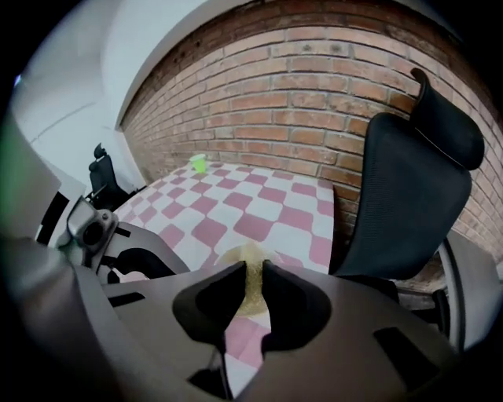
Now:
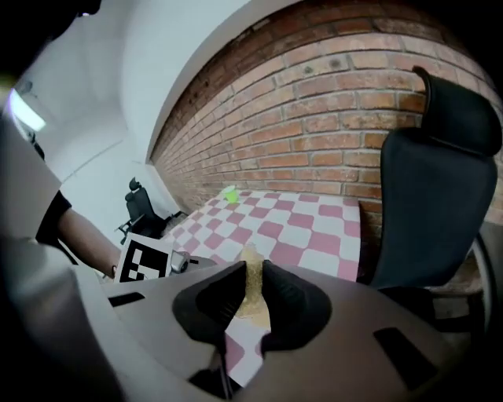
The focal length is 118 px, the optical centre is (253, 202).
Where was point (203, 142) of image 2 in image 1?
[179, 105]
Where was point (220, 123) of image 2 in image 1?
[201, 86]
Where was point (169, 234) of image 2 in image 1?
[126, 203]
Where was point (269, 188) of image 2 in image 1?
[243, 161]
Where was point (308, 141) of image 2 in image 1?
[291, 115]
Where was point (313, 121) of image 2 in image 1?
[300, 96]
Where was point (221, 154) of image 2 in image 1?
[195, 119]
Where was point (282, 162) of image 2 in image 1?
[260, 134]
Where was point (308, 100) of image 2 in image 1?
[300, 75]
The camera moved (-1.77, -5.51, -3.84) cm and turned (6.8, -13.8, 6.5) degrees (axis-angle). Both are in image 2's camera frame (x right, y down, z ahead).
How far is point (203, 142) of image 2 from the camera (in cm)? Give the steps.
Same point in image 1: (179, 105)
Lens distortion: too large to triangulate
Depth by eye ~ 71.7 cm
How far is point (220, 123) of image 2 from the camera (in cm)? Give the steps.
Same point in image 1: (201, 86)
Lens distortion: too large to triangulate
Depth by eye ~ 55.1 cm
